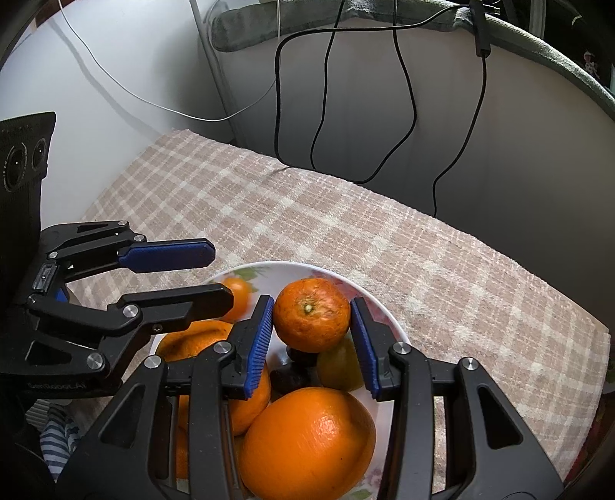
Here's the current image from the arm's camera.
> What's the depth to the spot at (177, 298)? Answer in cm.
8.9 cm
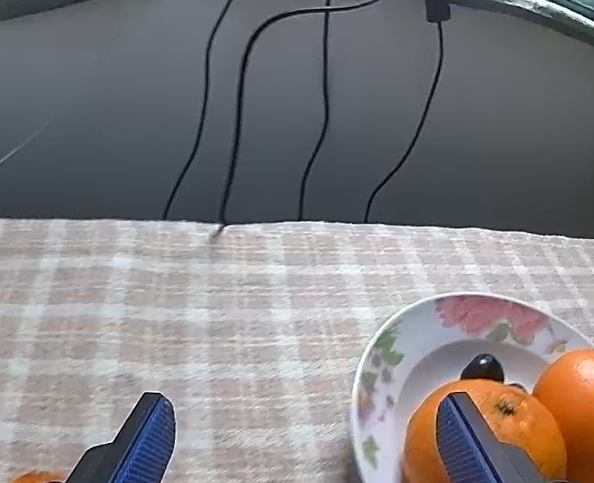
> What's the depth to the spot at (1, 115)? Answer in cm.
37.8 cm
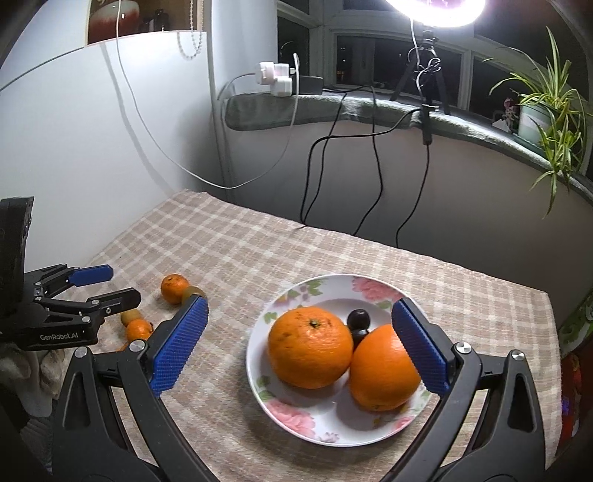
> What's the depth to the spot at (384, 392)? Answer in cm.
12.4 cm
